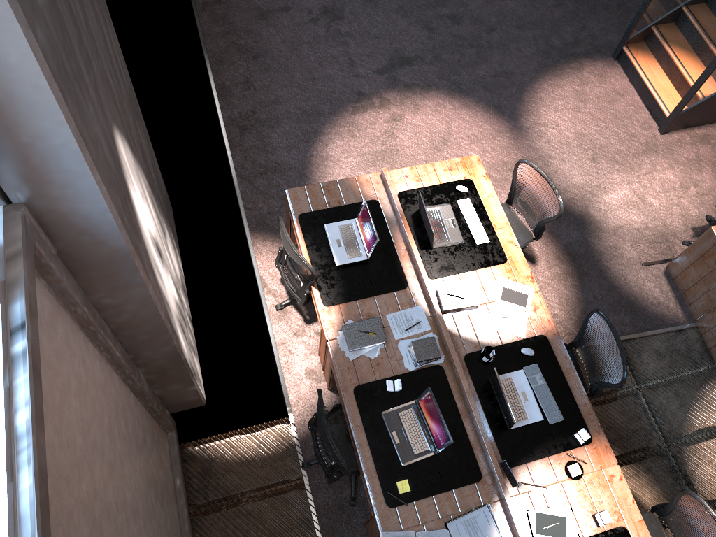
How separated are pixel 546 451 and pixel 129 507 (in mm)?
2743

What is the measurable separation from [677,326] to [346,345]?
322 centimetres

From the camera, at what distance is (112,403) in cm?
315

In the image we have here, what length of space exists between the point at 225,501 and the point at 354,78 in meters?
4.45

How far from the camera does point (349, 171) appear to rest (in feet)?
20.2

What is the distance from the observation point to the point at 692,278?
5.66 metres

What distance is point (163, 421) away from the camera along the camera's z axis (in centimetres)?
448

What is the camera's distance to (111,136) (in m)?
2.73

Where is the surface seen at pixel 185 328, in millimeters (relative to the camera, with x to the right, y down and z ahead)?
(-1225, 430, 4407)

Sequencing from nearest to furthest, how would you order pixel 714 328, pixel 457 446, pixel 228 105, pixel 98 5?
pixel 98 5
pixel 457 446
pixel 714 328
pixel 228 105

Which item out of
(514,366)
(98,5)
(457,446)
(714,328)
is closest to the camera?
(98,5)

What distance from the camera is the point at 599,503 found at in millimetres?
4181

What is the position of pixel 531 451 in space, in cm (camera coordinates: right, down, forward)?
(120, 127, 430)

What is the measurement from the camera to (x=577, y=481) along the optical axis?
4.24m

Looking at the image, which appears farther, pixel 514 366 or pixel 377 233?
pixel 377 233

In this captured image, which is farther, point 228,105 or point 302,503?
point 228,105

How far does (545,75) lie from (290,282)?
404 centimetres

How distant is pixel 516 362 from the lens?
15.1 feet

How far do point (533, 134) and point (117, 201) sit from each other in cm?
511

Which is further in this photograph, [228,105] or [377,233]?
[228,105]

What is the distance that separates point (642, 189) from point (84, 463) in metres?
5.85

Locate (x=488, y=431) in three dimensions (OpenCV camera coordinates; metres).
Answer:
(0.91, 1.14, 4.34)

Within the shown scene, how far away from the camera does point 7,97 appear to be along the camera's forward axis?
1.79m
